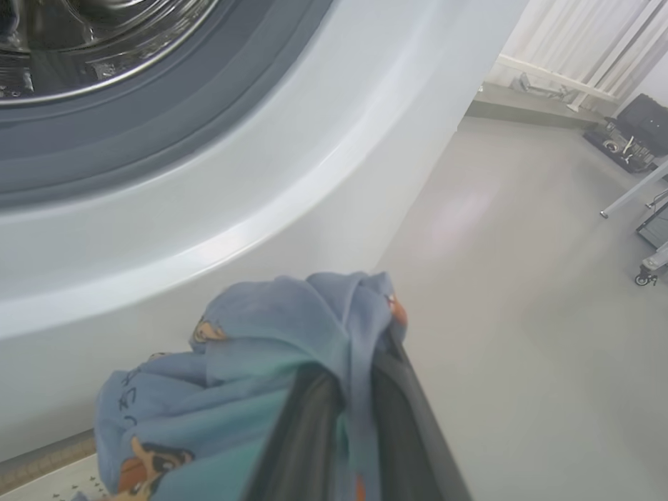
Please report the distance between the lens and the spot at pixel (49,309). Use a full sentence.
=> The spot at pixel (49,309) has a depth from the camera of 0.214 meters.
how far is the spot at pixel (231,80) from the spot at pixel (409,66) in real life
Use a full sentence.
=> In the real scene, the spot at pixel (409,66) and the spot at pixel (231,80) are separated by 0.106 meters, point to point.
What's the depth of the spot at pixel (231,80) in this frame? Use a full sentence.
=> The scene depth at the spot at pixel (231,80) is 0.178 meters.
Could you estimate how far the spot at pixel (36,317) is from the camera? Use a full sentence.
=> The range from the camera to the spot at pixel (36,317) is 0.211 meters.
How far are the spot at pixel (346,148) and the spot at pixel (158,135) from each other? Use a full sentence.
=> A string stretched from the spot at pixel (346,148) to the spot at pixel (158,135) would measure 0.111 meters.
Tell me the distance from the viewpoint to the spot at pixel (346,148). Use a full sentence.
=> Along the camera's viewing axis, the spot at pixel (346,148) is 0.234 meters out.
